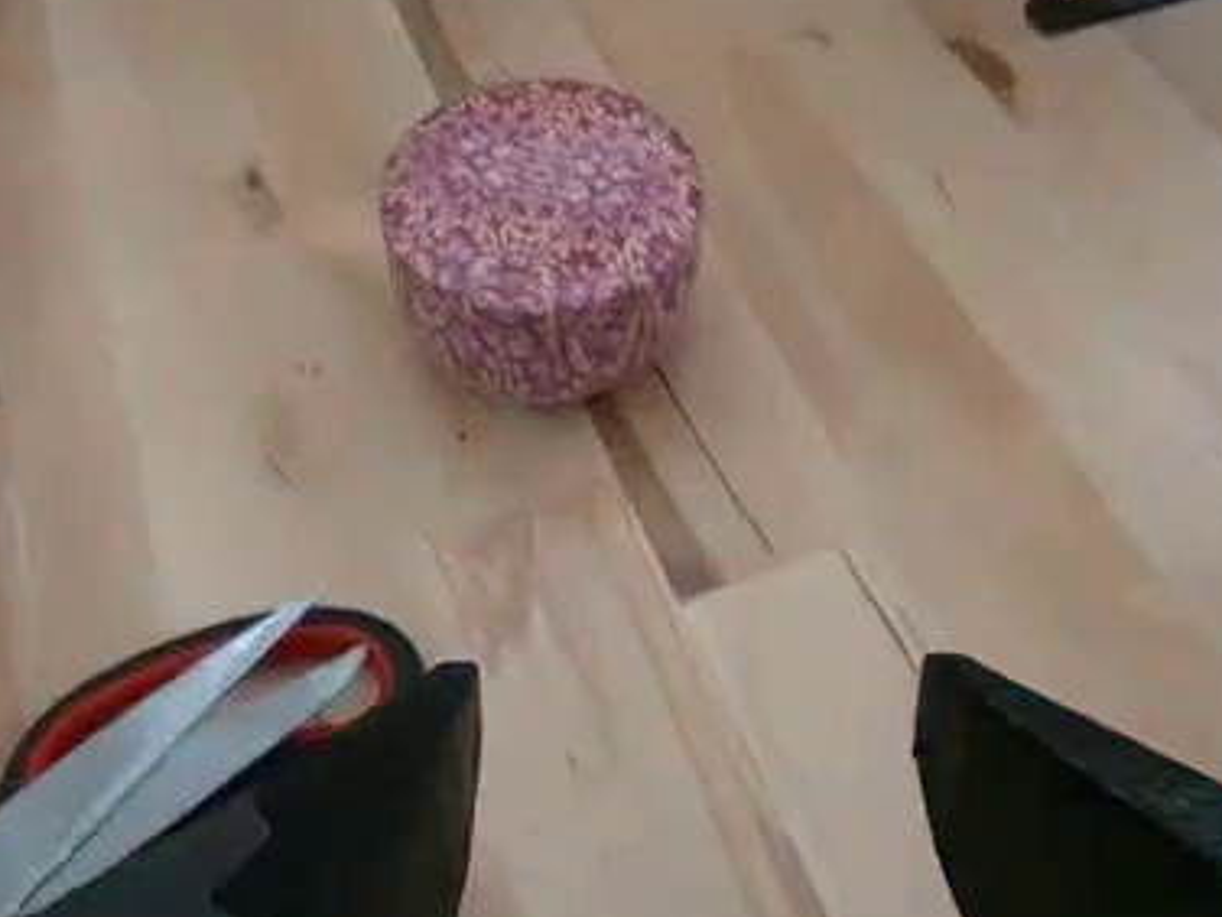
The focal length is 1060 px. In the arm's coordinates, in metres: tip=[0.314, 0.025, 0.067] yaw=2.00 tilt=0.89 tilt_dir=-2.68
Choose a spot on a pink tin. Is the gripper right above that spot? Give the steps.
Pink tin: at (537, 235)
Going straight down, the gripper lands at: (680, 862)
Gap right in the image ≈ -0.024 m
Gap up in the image ≈ 0.102 m
Image right, in the arm's axes = (cos(yaw), sin(yaw)) = (cos(2.00), sin(2.00)) = (-0.416, 0.909)
Image up, in the arm's axes = (-sin(yaw), cos(yaw)) = (-0.909, -0.416)
Move = gap right * image right + gap up * image up = -0.024 * (-0.416, 0.909) + 0.102 * (-0.909, -0.416) = (-0.083, -0.064) m
Target = tip + move = (0.314, 0.025) + (-0.083, -0.064) = (0.231, -0.039) m
Distance to move = sqrt((-0.083)^2 + (-0.064)^2) = 0.105 m
Lined up (within 0.02 m)? 0.105 >= 0.02, so no
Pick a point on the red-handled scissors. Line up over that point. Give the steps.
Red-handled scissors: at (170, 723)
Going straight down, the gripper lands at: (680, 862)
Gap right in the image ≈ -0.083 m
Gap up in the image ≈ 0.019 m
Image right, in the arm's axes = (cos(yaw), sin(yaw)) = (cos(2.00), sin(2.00)) = (-0.416, 0.909)
Image up, in the arm's axes = (-sin(yaw), cos(yaw)) = (-0.909, -0.416)
Move = gap right * image right + gap up * image up = -0.083 * (-0.416, 0.909) + 0.019 * (-0.909, -0.416) = (0.017, -0.083) m
Target = tip + move = (0.314, 0.025) + (0.017, -0.083) = (0.331, -0.058) m
Distance to move = sqrt(0.017^2 + (-0.083)^2) = 0.085 m
Lined up before moving (within 0.02 m)? 0.085 >= 0.02, so no
